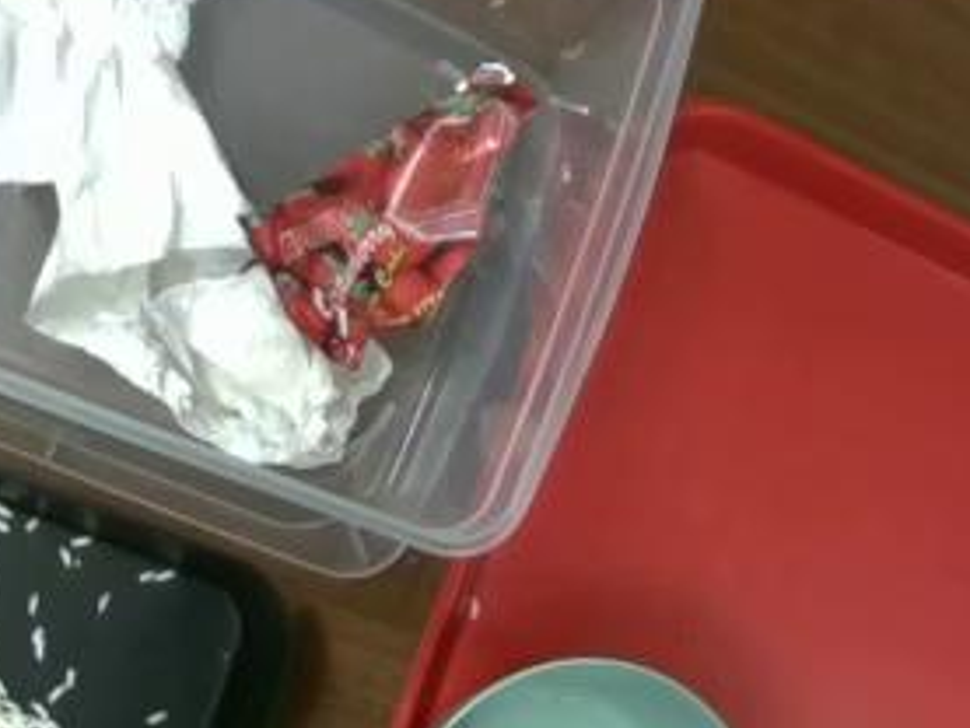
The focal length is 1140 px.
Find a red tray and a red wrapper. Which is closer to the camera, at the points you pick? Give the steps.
Red tray: at (905, 495), depth: about 42.1 cm
Red wrapper: at (358, 246), depth: about 35.5 cm
Depths: 35.5 < 42.1
Answer: red wrapper
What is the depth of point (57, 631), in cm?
35.1
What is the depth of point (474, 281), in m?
0.384
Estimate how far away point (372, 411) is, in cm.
37.4
